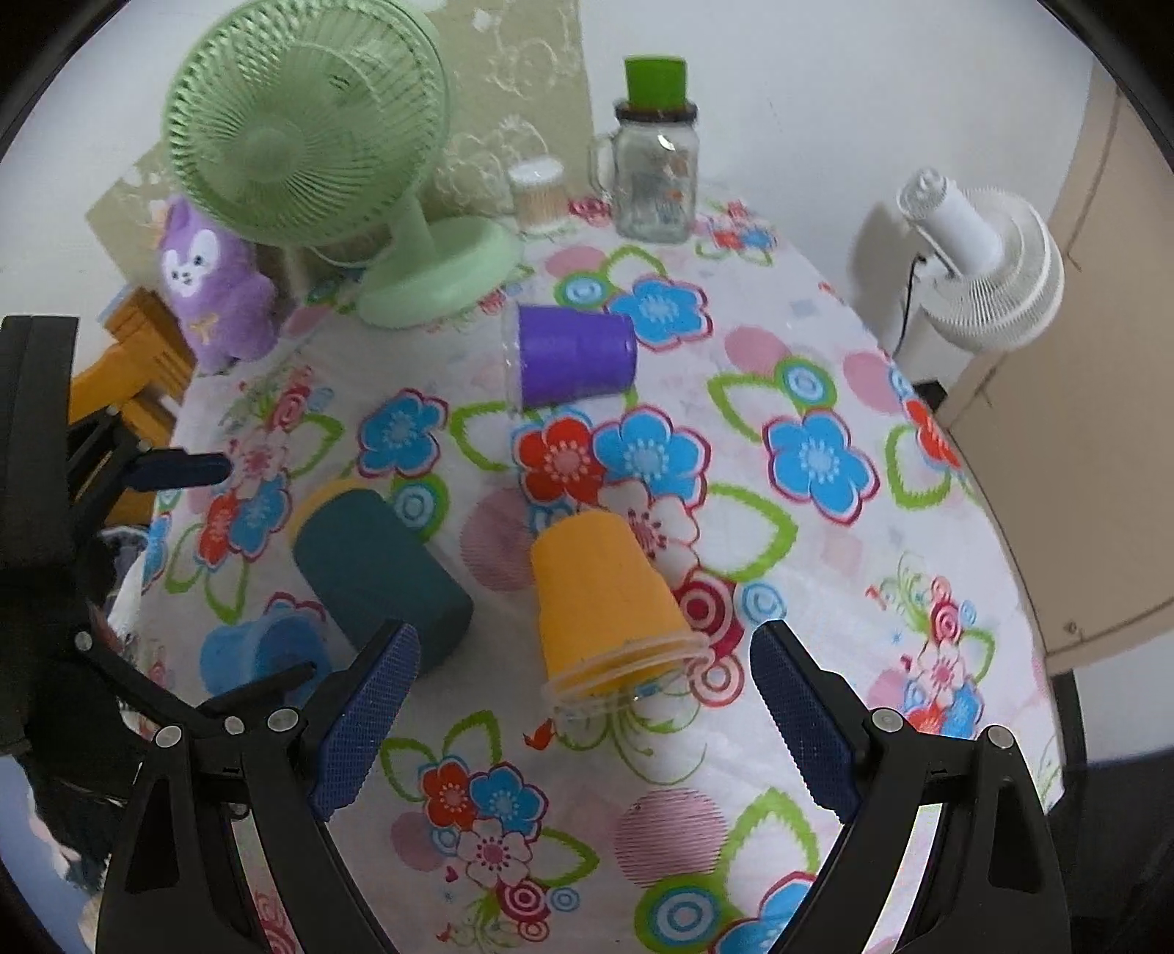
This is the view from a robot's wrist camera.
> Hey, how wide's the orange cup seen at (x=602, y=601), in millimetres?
approx. 60 mm
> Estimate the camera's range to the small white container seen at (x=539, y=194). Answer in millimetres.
approx. 366 mm
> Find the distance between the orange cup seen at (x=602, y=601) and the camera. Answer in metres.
approx. 0.178 m
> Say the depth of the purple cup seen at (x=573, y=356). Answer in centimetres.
approx. 25.6 cm
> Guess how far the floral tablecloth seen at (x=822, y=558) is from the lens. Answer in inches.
approx. 9.3 in
